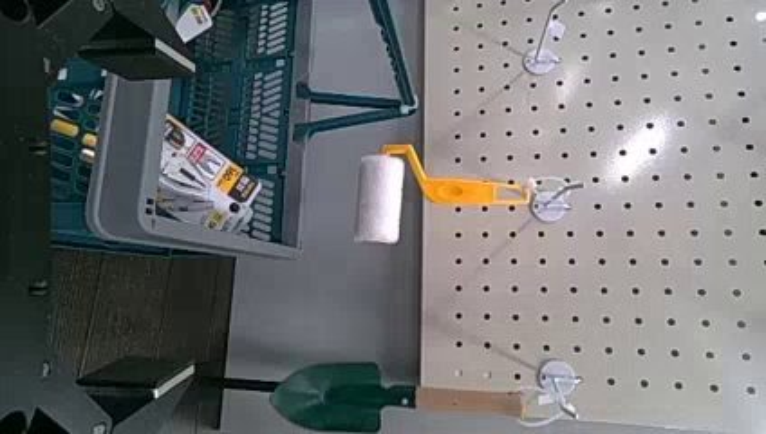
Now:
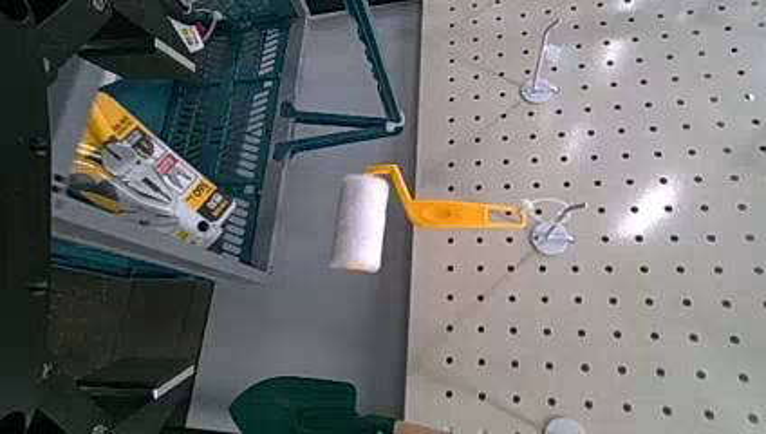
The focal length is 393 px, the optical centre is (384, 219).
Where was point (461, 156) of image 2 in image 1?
[467, 128]
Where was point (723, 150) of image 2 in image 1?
[709, 122]
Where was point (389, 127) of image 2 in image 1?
[403, 110]
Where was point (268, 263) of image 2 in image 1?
[297, 239]
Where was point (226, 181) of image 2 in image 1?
[249, 162]
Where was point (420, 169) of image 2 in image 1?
[427, 140]
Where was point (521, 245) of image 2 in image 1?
[522, 213]
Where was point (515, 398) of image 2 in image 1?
[516, 346]
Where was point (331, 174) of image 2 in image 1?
[340, 144]
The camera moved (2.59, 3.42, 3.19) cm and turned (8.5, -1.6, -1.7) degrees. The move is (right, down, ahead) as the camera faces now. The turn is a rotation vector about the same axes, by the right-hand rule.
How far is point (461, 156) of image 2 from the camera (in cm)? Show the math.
Same point in image 1: (467, 128)
Lens distortion: small
Without the rotation = (467, 128) rotated by (-8.5, 1.6, 1.7) degrees = (478, 190)
Parallax in y = 190 − 156 = 34 px
Pixels from centre = 190 − 219 = -29 px
Depth = (focal length × move down − pixels from centre × move ahead) / parallax = (393 × 3.42 − (-29) × 3.19) / 34 = (1344.06 − (-92.51)) / 34 = 1436.57 / 34 = 42.3 cm
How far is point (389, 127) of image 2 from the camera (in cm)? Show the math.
Same point in image 1: (403, 110)
Lens distortion: small
Without the rotation = (403, 110) rotated by (-8.5, 1.6, 1.7) degrees = (416, 171)
Parallax in y = 171 − 127 = 44 px
Pixels from centre = 171 − 219 = -48 px
Depth = (focal length × move down − pixels from centre × move ahead) / parallax = (393 × 3.42 − (-48) × 3.19) / 44 = (1344.06 − (-153.12)) / 44 = 1497.18 / 44 = 34.0 cm
